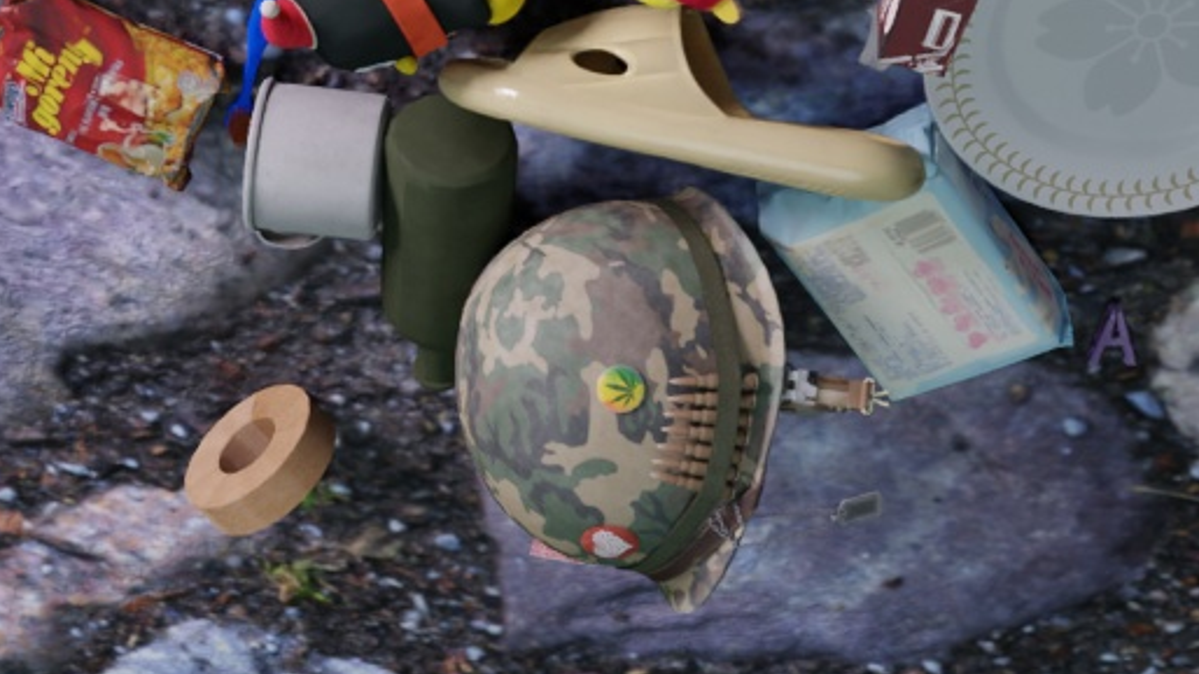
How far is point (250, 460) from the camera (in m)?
1.29
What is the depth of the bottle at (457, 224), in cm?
120.3
